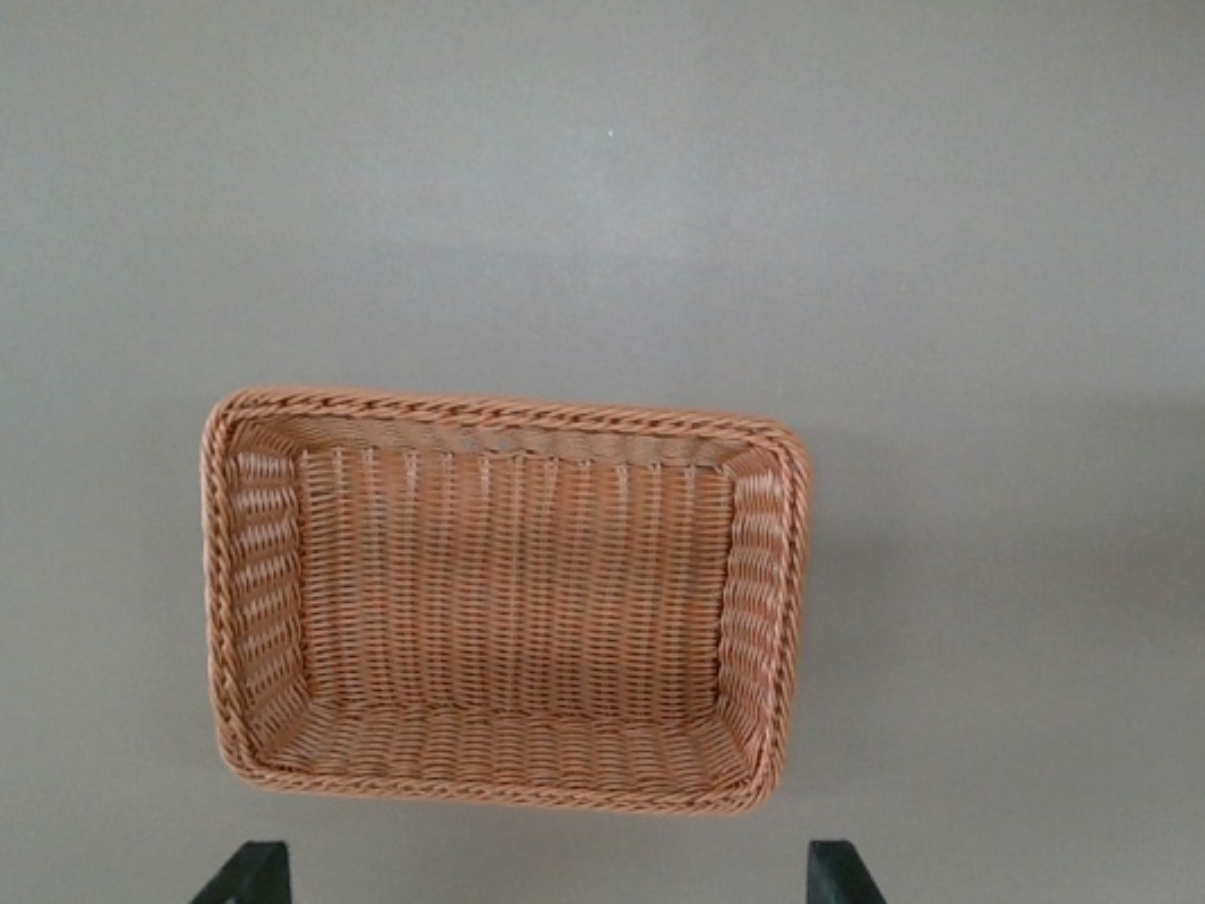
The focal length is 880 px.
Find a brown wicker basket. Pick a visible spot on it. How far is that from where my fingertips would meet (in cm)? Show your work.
Where the fingertips would meet: at (551, 860), depth ≈ 16.4 cm
Brown wicker basket: at (491, 600), depth ≈ 57.0 cm
Forward = object depth − fingertip depth = 57.0 − 16.4 = 40.6 cm
Right of the fingertips ≈ -6.4 cm
Down from the fingertips ≈ -1.7 cm
Distance = √(forward² + right² + down²) = √(40.6² + (-6.4)² + (-1.7)²) = 41.1 cm
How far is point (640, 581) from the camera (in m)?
0.567
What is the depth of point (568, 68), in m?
0.506
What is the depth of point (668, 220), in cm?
52.3
